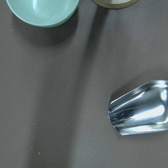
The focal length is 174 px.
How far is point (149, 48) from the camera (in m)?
0.36
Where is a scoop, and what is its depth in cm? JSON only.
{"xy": [148, 107], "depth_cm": 34.7}
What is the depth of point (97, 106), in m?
0.36
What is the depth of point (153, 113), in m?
0.35
